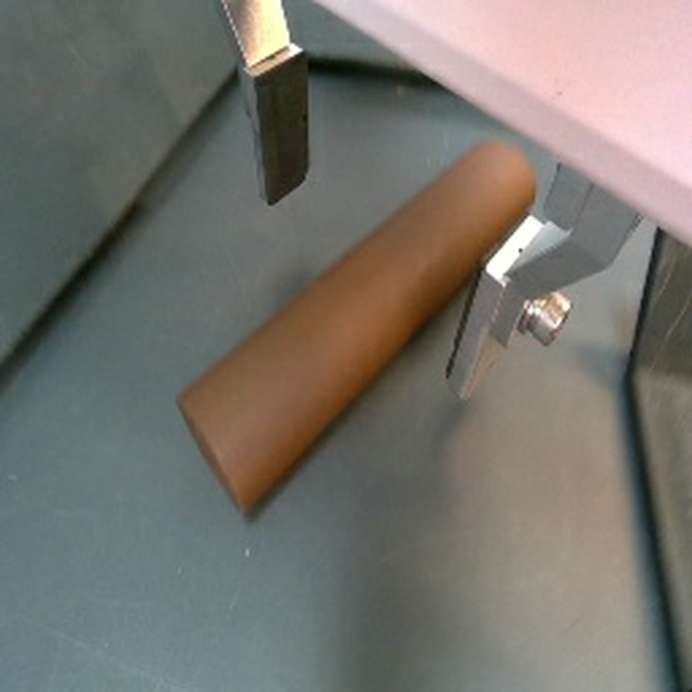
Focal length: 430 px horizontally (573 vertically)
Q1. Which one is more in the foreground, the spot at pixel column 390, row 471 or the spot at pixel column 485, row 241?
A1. spot at pixel column 390, row 471

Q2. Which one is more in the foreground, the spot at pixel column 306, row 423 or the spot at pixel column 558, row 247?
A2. spot at pixel column 558, row 247

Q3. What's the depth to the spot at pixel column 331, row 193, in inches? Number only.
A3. 8.0

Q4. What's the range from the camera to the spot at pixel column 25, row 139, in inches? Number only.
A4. 6.4

